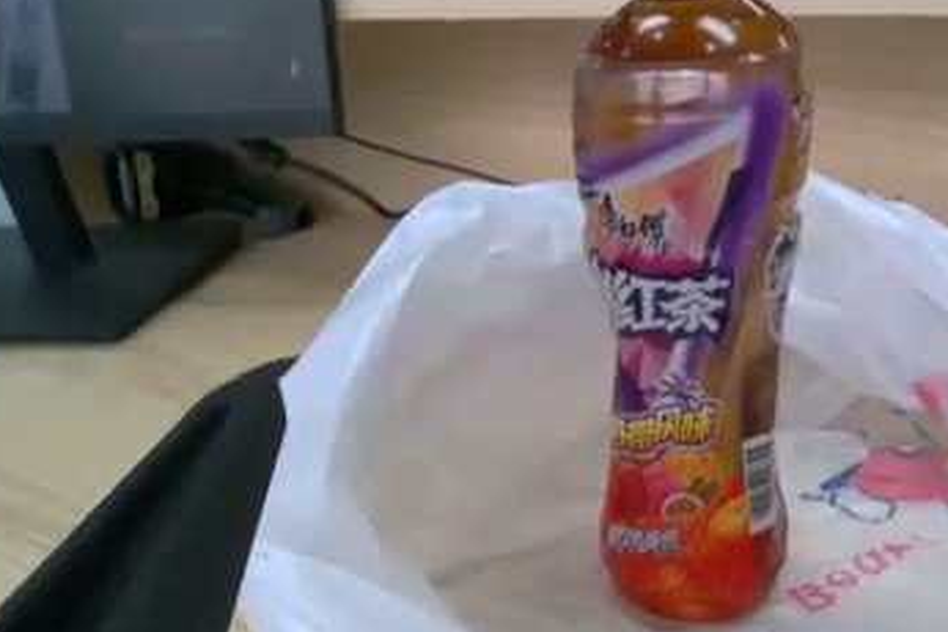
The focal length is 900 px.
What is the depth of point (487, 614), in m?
0.318
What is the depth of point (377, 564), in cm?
25.6
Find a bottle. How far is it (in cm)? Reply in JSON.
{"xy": [691, 114], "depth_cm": 22.2}
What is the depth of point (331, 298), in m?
0.593
